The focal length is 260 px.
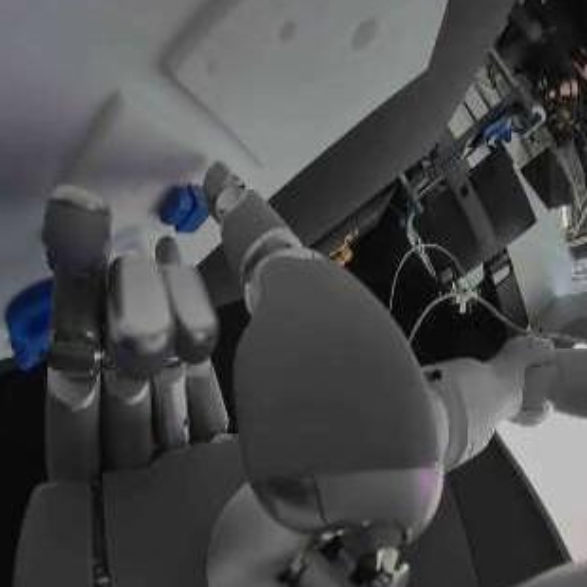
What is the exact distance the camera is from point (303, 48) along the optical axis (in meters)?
0.10

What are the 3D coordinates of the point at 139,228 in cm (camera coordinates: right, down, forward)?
(-8.8, -3.1, 12.8)

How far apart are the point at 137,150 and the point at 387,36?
0.471ft

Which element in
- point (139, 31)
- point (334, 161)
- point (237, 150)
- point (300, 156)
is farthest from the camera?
point (334, 161)

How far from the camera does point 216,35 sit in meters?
0.07

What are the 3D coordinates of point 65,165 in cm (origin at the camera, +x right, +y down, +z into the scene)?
(-8.2, -4.0, 6.5)

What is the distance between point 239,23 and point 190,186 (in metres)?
0.07

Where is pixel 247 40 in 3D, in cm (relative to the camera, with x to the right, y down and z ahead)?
(-1.3, -7.5, 7.6)

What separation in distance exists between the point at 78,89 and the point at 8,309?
0.415 ft

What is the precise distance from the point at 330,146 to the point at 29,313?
0.815 ft

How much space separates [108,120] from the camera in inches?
2.57

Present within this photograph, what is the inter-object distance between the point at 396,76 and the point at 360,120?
0.145ft

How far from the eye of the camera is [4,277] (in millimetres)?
73

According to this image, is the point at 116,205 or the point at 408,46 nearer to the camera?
the point at 116,205

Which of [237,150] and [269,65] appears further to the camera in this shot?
[237,150]

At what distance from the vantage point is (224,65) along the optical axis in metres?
0.08

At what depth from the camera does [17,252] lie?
2.82 inches

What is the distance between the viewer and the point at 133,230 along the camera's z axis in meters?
0.13

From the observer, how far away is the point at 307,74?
4.47 inches

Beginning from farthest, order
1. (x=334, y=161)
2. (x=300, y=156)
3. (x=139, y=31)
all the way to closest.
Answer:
1. (x=334, y=161)
2. (x=300, y=156)
3. (x=139, y=31)

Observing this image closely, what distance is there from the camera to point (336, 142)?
0.22 meters

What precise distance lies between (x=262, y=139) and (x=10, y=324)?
7.09 inches

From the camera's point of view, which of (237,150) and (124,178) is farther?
(237,150)
